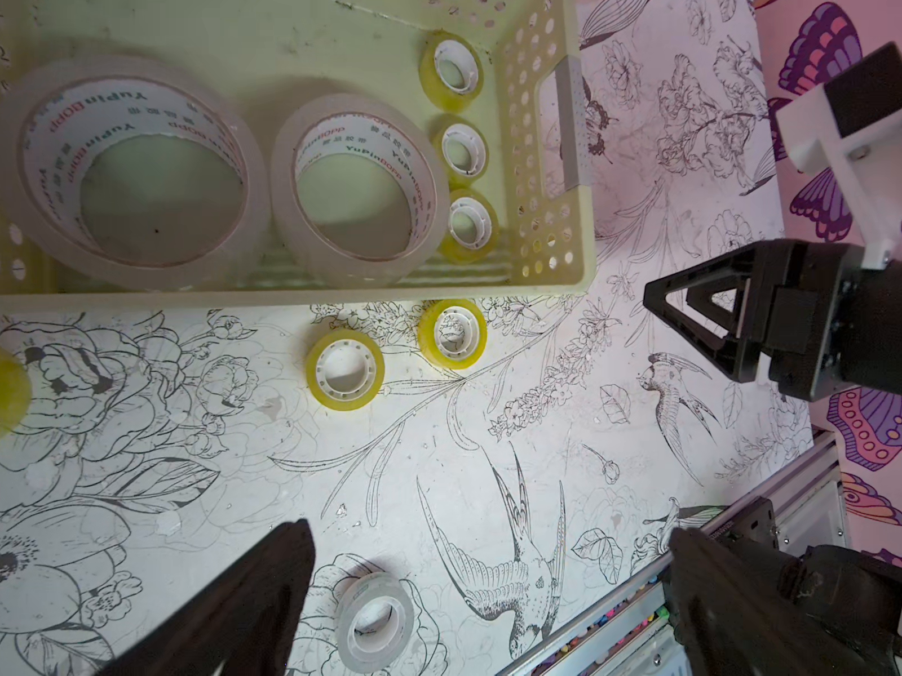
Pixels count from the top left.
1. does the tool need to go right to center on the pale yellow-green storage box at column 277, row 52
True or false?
false
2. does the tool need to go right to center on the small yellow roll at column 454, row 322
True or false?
false
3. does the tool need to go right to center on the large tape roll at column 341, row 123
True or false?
false
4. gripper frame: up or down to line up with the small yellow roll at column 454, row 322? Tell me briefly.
You'd move down.
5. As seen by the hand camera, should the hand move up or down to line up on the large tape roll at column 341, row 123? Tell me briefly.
I'd say up.
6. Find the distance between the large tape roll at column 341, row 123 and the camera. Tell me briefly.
I'd estimate 219mm.
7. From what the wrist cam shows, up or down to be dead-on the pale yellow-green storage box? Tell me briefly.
Up, in its own frame.
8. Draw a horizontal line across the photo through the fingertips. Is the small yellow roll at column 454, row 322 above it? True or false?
True.
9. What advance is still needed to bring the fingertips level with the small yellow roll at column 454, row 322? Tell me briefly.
That'd be 199mm.
